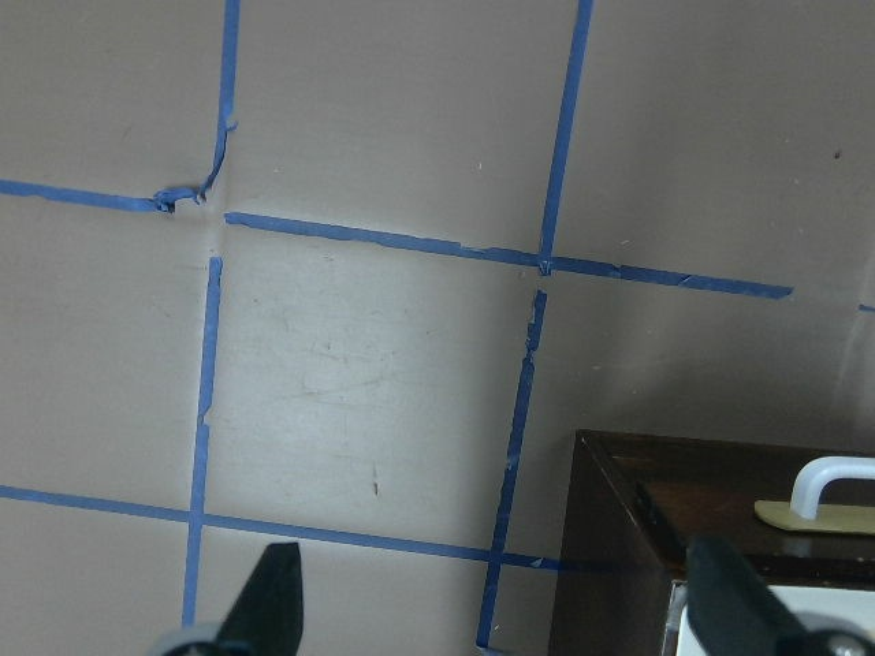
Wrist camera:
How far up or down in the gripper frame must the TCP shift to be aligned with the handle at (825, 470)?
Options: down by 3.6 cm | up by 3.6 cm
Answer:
down by 3.6 cm
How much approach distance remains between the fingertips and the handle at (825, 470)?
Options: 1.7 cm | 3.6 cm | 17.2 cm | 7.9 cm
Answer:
17.2 cm
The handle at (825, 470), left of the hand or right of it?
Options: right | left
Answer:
right
